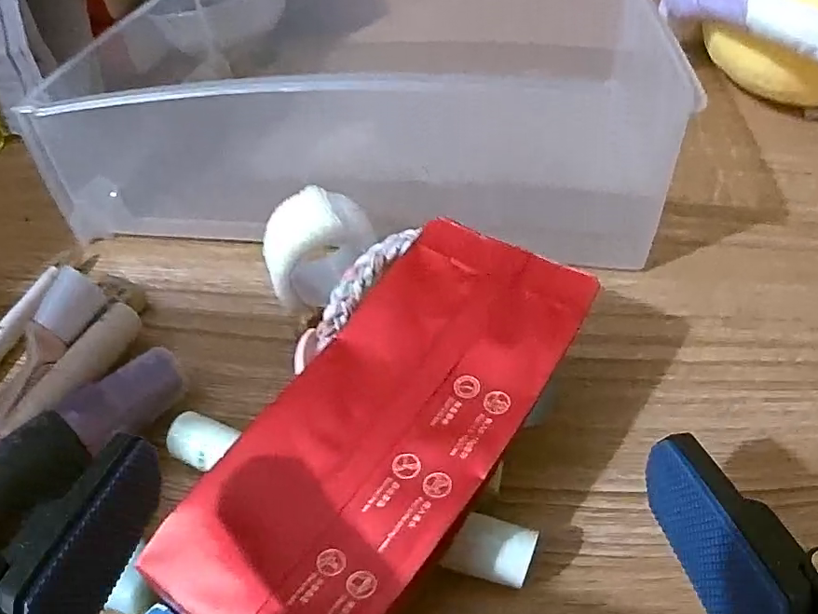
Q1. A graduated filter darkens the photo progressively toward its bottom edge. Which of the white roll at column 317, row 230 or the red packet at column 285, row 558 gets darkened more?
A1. the red packet

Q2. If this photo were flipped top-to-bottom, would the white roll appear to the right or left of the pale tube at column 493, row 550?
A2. left

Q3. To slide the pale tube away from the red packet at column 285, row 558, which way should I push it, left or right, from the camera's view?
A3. right

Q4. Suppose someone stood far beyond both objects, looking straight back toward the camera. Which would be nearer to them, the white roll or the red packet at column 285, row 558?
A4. the white roll

